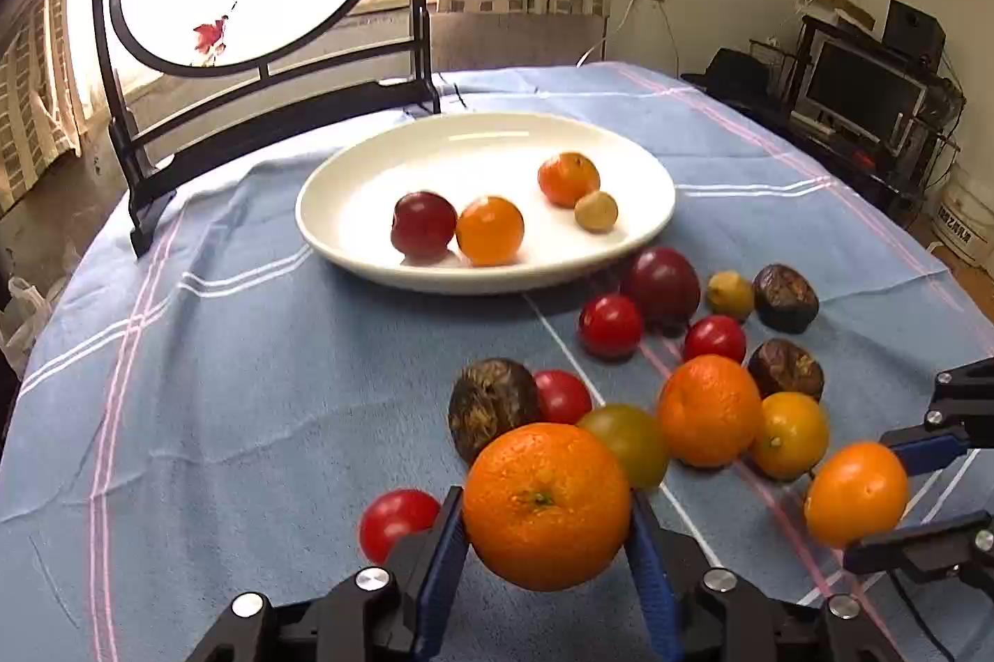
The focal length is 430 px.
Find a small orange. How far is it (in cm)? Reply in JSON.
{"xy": [545, 499], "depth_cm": 9.8}
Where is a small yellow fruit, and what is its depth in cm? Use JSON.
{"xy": [595, 212], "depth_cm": 24.5}
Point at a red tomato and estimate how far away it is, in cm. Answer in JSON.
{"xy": [405, 511], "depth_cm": 12.9}
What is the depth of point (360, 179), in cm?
27.9
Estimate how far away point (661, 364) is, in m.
0.205
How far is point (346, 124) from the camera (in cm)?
41.0
